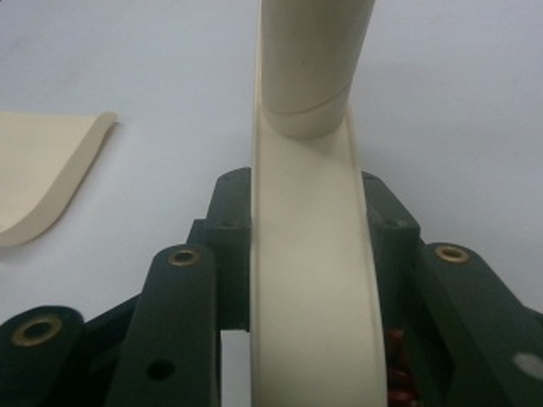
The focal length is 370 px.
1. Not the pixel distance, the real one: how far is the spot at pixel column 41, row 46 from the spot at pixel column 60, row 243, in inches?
8.9 inches
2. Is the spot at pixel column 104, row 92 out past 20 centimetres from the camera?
Yep
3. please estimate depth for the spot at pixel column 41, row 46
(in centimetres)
33.1 centimetres
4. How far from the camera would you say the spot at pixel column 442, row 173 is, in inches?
6.7 inches
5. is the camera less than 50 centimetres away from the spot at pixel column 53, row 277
Yep
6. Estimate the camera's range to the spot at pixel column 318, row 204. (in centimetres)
8.6 centimetres
